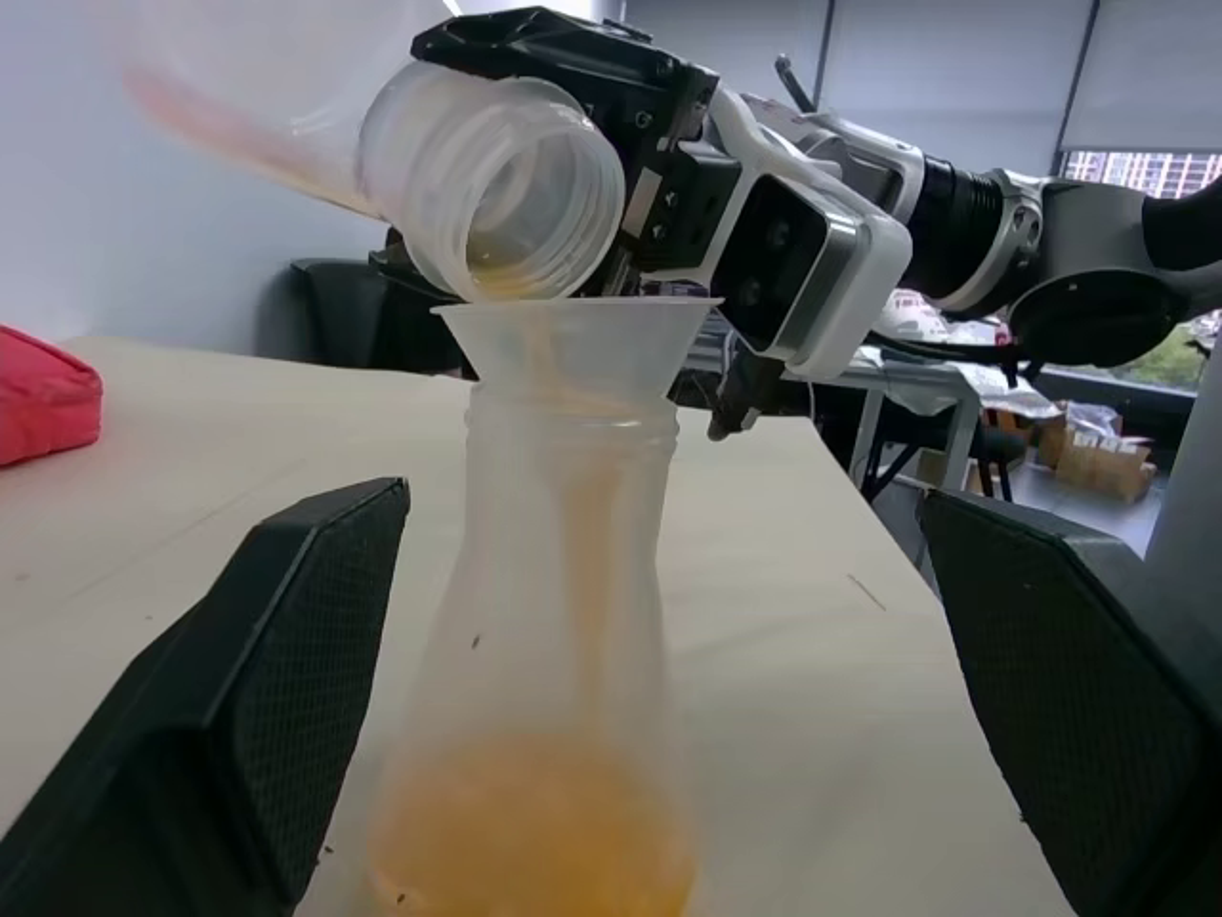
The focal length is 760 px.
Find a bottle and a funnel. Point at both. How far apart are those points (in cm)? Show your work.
Bottle: pixel (478, 157), depth: about 13.9 cm
Funnel: pixel (608, 348), depth: about 12.6 cm
Gap across the image: about 4.5 cm
Depth gap = 13.9 - 12.6 = 1.3 cm
Distance = sqrt(gap across the image^2 + depth gap^2) = sqrt(4.5^2 + 1.3^2) = 4.7 cm
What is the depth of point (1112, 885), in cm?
6.5
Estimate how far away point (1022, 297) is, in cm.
29.6
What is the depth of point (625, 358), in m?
0.127
